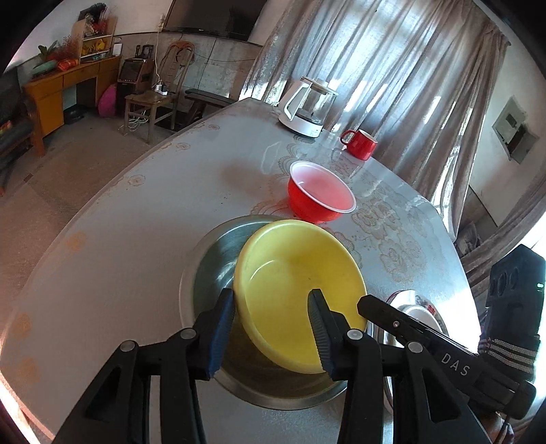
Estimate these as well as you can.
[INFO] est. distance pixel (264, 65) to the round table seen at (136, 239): 176.3 centimeters
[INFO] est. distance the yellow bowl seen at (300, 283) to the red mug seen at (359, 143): 60.7 centimeters
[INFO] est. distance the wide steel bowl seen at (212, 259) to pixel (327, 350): 11.7 centimeters
